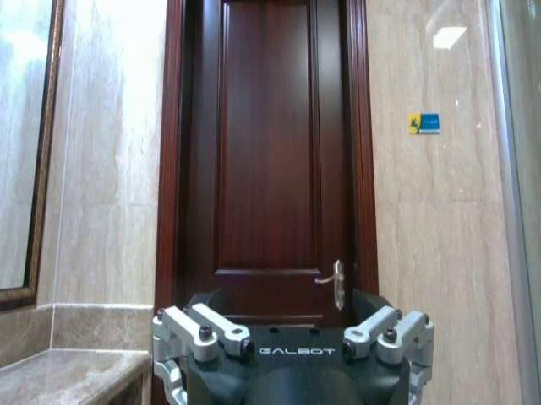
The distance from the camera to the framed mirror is 115.7 centimeters.
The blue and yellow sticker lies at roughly 112.4 centimeters from the camera.
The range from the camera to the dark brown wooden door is 117.9 centimeters.
